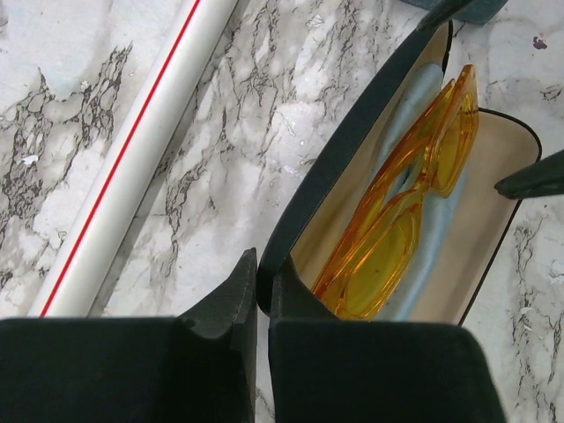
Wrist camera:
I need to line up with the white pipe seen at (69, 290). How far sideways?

9.9 cm to the left

